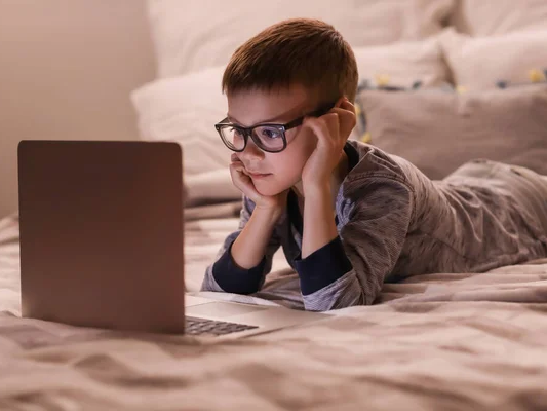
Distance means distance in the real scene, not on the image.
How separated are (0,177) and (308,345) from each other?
2.17m

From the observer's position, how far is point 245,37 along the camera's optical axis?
255 centimetres

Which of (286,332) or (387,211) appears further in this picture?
(387,211)

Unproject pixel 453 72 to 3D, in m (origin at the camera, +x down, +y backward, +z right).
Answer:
(-0.39, -2.41, 0.52)

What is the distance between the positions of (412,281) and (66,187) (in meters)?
0.59

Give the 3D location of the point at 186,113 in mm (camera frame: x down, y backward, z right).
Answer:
(-259, -2343, -246)

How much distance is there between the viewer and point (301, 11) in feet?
8.27

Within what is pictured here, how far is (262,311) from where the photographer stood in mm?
1153

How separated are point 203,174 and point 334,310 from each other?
108cm

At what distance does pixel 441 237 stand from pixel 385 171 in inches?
7.9

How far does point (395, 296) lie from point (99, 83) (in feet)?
6.72

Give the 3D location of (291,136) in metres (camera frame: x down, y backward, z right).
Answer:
(-0.10, -1.17, 0.03)

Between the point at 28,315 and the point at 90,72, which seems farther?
the point at 90,72

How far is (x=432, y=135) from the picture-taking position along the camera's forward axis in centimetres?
202

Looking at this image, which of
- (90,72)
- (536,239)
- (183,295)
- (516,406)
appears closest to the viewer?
(516,406)

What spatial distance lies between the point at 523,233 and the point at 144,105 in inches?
51.9

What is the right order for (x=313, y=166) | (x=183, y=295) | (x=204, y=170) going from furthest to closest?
(x=204, y=170), (x=313, y=166), (x=183, y=295)

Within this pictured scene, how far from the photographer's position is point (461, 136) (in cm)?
202

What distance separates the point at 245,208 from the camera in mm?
1447

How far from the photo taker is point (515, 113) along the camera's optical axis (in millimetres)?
2025

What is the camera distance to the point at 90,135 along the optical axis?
9.83 feet

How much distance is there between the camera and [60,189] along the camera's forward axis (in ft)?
3.39
